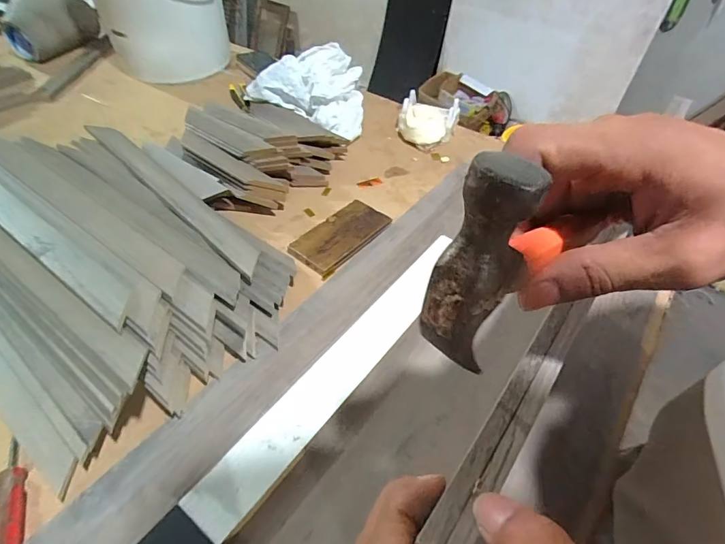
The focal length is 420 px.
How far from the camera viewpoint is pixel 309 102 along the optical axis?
81.8 centimetres

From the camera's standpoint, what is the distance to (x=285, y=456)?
395mm

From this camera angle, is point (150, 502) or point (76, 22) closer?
point (150, 502)

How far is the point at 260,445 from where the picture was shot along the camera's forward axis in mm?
400

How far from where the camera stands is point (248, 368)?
47.7 cm

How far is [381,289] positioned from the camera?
22.39 inches

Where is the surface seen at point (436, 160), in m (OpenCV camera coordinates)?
(0.141, -0.214, 0.803)

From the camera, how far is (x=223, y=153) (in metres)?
0.68

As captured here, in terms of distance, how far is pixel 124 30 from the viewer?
3.005ft

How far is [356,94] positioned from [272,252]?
1.594 feet

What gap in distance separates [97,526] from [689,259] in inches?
18.44

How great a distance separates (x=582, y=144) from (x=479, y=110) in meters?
2.09

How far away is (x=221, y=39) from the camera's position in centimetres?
101.3

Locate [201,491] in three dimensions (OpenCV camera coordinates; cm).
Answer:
(-14.2, 19.4, 37.2)

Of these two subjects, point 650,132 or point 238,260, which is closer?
point 650,132

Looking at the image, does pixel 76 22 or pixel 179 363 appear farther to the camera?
pixel 76 22

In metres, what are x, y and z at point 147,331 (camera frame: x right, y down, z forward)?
(-0.216, 0.060, 0.422)

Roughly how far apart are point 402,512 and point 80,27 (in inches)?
51.94

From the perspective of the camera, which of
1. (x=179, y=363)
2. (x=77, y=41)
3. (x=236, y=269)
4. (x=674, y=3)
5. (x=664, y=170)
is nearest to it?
(x=664, y=170)

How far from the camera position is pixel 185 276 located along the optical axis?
1.619 feet

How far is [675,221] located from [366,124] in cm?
78.3

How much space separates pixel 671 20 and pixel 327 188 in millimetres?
1836

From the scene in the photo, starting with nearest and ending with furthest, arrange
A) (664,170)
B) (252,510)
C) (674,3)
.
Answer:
(664,170) < (252,510) < (674,3)
